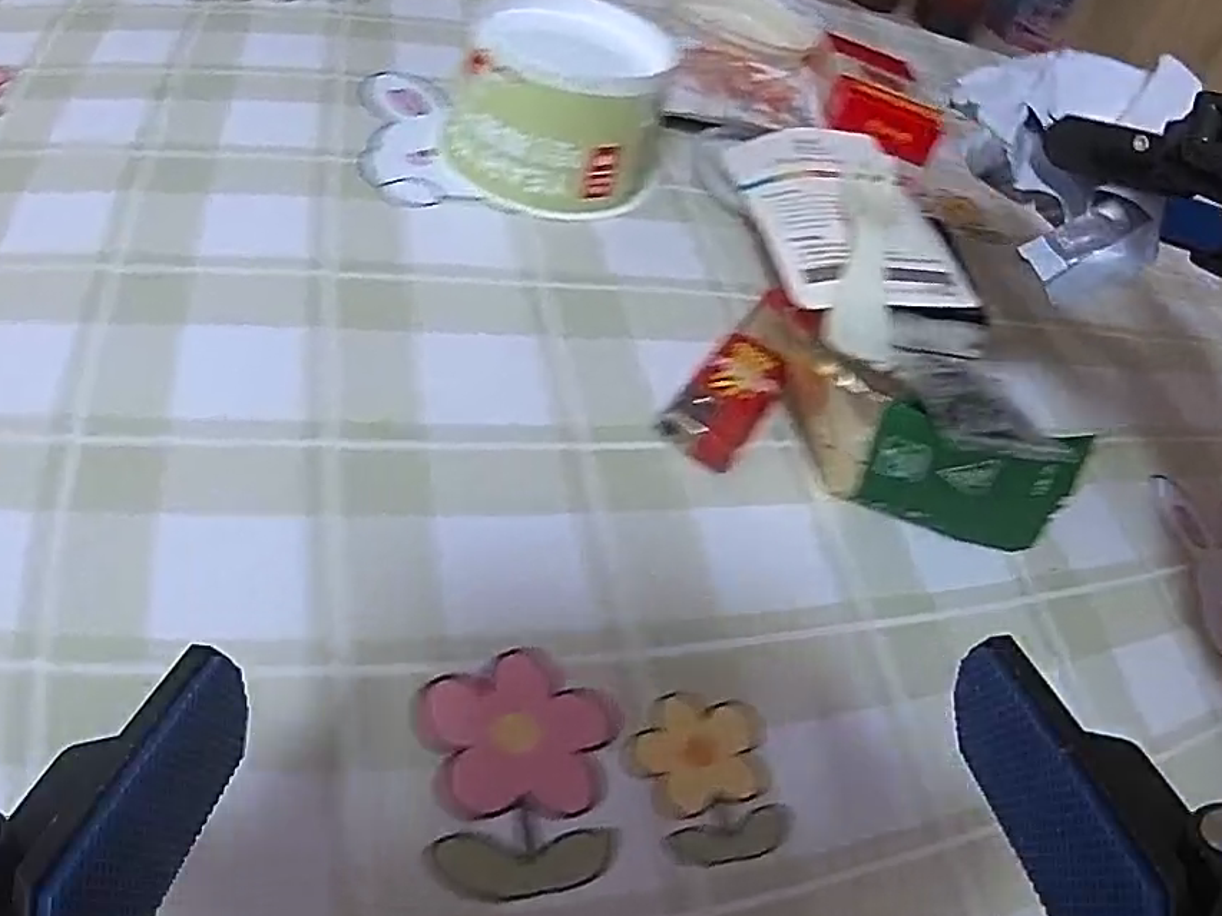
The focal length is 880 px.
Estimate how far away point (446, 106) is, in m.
0.33
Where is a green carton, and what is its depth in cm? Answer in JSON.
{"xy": [960, 468], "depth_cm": 22.1}
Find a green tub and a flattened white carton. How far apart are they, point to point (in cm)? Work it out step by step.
Green tub: pixel (559, 103), depth: about 27.4 cm
Flattened white carton: pixel (831, 218), depth: about 30.3 cm
Difference in the image plane: about 10.1 cm
Depth difference = 30.3 - 27.4 = 2.9 cm
Total distance = sqrt(difference in the image plane^2 + depth difference^2) = sqrt(10.1^2 + 2.9^2) = 10.5 cm
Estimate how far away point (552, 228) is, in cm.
29.5
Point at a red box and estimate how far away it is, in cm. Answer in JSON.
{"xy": [874, 103], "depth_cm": 40.3}
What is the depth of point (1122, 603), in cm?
24.7
